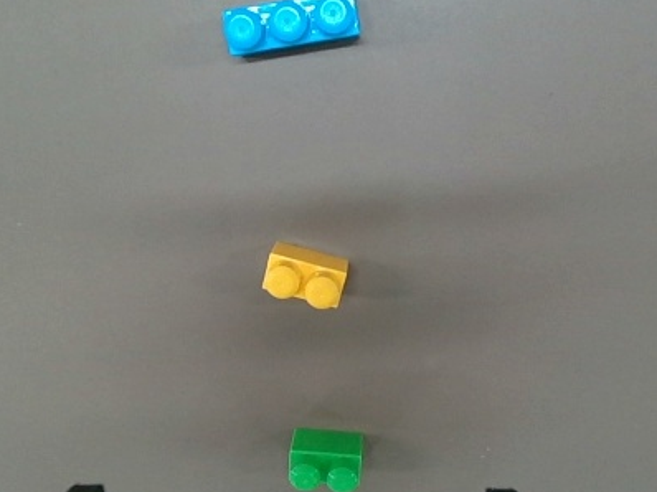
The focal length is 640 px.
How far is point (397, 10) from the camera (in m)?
0.477
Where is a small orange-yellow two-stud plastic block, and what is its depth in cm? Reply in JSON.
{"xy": [302, 273], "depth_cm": 50.0}
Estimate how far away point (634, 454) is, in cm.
57.9
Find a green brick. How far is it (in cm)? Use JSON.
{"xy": [324, 458], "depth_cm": 55.2}
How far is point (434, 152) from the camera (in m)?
0.507
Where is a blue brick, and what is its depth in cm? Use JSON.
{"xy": [294, 22], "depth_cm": 43.6}
